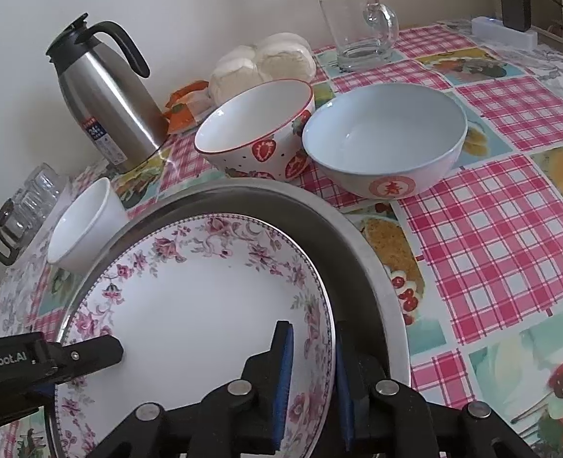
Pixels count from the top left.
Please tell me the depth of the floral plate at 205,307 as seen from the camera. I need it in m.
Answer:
About 0.175 m.
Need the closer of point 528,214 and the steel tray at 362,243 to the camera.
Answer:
The steel tray at 362,243, by the look of it.
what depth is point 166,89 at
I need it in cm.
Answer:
It's roughly 55.5 cm from the lens.
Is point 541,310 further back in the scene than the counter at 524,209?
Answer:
nope
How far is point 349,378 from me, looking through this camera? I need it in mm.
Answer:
79 mm.
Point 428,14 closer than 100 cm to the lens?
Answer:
yep
